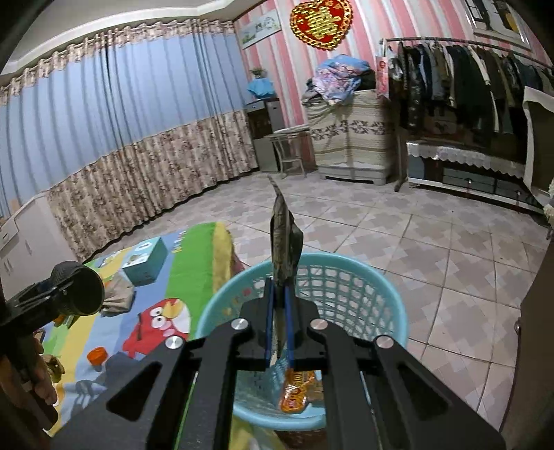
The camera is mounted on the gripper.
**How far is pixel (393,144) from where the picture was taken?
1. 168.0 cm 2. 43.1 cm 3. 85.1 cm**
1. 168.0 cm

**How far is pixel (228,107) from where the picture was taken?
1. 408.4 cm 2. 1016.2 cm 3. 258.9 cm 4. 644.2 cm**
3. 258.9 cm

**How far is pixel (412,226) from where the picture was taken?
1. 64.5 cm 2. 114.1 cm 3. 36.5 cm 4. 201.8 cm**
2. 114.1 cm

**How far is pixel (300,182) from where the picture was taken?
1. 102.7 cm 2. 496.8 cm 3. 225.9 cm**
3. 225.9 cm

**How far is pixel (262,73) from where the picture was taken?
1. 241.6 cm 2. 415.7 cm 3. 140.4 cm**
1. 241.6 cm

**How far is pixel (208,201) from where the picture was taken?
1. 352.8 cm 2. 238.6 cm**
2. 238.6 cm

